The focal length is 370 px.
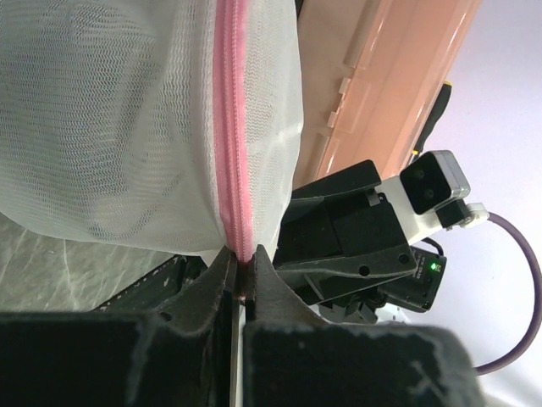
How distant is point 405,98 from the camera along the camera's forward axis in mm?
481

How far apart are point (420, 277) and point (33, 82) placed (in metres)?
0.33

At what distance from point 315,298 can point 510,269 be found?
59.9 centimetres

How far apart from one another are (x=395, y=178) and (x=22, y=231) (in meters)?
0.28

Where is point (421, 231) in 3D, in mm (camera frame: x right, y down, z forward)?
(119, 23, 292)

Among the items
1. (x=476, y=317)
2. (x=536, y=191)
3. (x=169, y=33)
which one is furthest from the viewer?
(x=476, y=317)

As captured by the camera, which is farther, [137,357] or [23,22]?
[23,22]

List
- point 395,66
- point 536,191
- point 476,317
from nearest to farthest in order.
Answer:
1. point 395,66
2. point 536,191
3. point 476,317

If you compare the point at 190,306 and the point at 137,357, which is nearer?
the point at 137,357

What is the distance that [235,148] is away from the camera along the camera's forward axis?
0.382ft

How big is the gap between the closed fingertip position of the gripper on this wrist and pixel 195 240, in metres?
0.02

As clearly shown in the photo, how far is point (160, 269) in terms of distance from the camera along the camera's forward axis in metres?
0.44

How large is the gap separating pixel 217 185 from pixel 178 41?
0.04 meters

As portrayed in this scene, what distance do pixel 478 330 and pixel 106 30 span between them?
86.6 centimetres

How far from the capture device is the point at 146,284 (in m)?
0.42

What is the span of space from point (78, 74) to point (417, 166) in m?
0.25

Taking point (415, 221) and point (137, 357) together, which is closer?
point (137, 357)

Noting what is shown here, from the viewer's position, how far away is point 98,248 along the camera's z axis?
1.023 ft

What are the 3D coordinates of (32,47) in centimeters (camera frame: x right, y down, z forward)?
(-8.9, -5.8, 13.3)

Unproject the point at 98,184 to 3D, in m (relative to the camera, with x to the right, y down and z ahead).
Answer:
(-0.070, -0.008, 0.146)

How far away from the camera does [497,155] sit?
25.81 inches

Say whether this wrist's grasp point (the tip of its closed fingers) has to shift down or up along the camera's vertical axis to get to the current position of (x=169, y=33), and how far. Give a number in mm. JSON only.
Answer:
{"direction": "up", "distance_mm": 71}

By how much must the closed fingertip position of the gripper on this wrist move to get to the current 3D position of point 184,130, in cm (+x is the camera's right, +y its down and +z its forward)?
(-1.9, -4.2, -3.0)

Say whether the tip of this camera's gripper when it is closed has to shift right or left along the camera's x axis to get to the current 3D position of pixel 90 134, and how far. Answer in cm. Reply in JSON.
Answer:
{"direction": "left", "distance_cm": 5.9}

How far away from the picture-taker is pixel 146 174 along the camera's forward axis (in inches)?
5.38

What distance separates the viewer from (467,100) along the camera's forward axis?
25.54 inches

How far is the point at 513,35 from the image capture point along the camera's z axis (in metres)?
0.60
